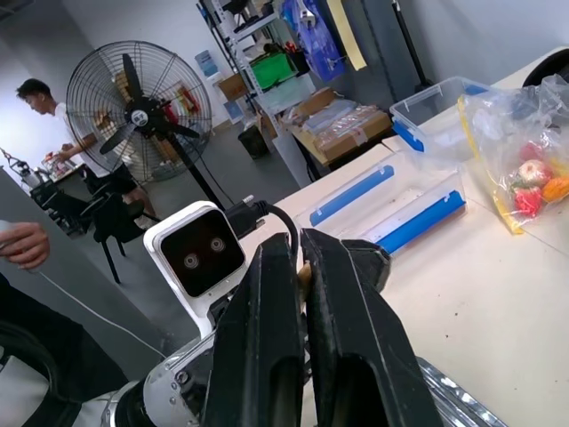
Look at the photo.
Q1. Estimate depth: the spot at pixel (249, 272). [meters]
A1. Roughly 0.077 m from the viewpoint.

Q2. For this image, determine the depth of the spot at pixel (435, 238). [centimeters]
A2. Its depth is about 44.5 cm.

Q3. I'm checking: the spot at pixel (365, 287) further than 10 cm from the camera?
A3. no

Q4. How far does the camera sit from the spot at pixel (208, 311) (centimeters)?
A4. Around 19.3 cm.

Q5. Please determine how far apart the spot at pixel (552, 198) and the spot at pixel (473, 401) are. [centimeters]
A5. Close to 24.9 cm.

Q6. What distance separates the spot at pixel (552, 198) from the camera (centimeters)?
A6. About 37.9 cm.

